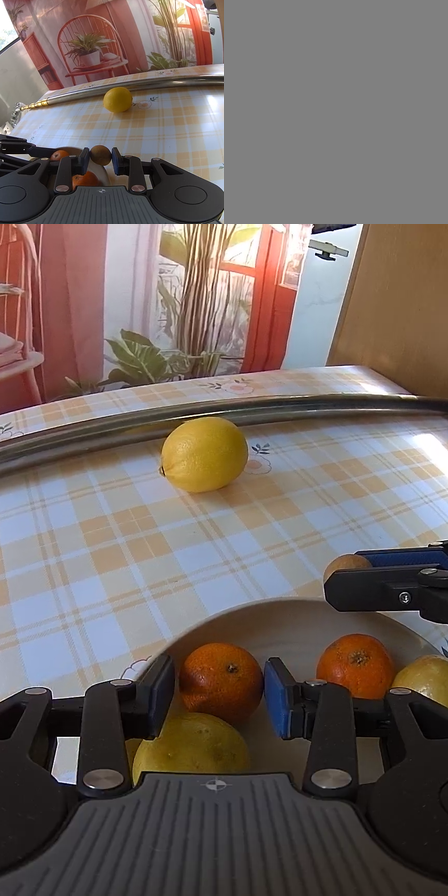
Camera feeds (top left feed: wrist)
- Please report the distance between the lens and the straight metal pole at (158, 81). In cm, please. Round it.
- 29 centimetres
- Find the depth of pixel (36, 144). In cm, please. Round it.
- 29 centimetres
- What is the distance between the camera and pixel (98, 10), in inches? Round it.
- 20 inches
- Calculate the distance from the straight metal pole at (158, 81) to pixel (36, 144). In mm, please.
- 343 millimetres
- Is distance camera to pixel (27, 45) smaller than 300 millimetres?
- no
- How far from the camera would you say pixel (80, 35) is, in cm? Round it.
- 64 centimetres
